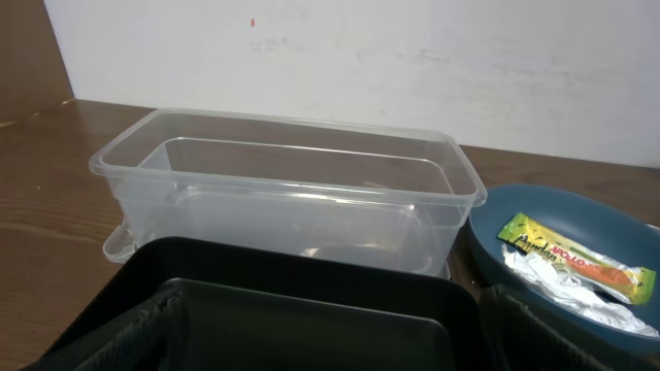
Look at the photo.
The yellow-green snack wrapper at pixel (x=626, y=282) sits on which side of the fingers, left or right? right
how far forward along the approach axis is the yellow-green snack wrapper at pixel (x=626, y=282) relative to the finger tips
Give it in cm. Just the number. 17.0
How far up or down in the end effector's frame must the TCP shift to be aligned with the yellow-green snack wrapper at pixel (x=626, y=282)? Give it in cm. down 14.7
